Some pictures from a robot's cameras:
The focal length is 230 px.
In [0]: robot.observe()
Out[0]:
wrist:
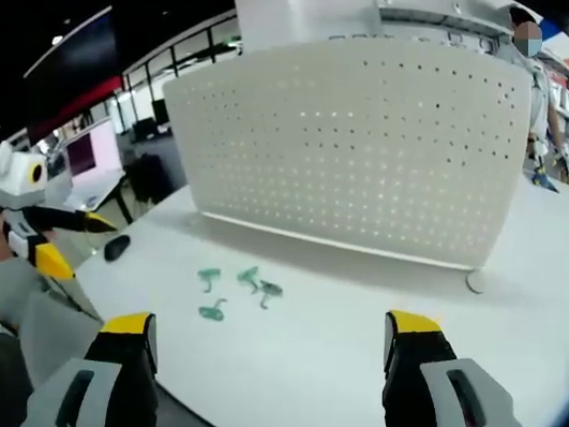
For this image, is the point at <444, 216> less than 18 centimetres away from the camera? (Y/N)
N
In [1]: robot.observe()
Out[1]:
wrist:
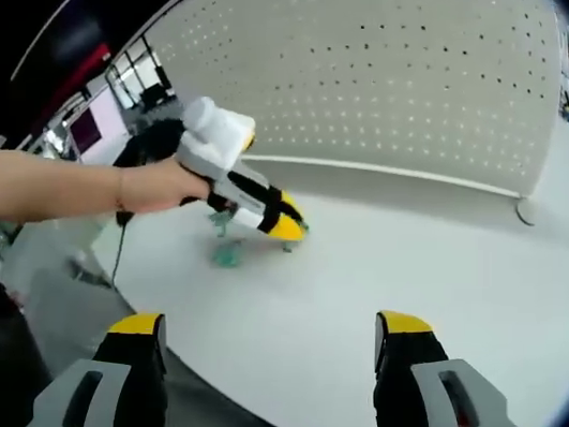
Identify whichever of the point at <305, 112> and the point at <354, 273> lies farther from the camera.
the point at <305, 112>
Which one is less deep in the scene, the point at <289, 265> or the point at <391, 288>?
the point at <391, 288>
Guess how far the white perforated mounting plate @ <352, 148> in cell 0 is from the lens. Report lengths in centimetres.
33.3 centimetres
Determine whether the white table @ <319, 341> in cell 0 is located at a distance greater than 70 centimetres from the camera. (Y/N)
N
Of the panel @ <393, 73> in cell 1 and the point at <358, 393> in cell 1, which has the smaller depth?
the point at <358, 393> in cell 1
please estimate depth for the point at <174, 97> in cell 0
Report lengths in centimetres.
42.7 centimetres
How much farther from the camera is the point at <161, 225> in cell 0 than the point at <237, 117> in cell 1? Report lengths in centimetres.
37.2 centimetres
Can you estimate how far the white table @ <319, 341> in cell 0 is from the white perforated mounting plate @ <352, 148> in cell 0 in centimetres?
29.0 centimetres
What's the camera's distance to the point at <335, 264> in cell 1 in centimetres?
26.4 centimetres
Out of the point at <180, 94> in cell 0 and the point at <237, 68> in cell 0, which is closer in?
the point at <237, 68> in cell 0
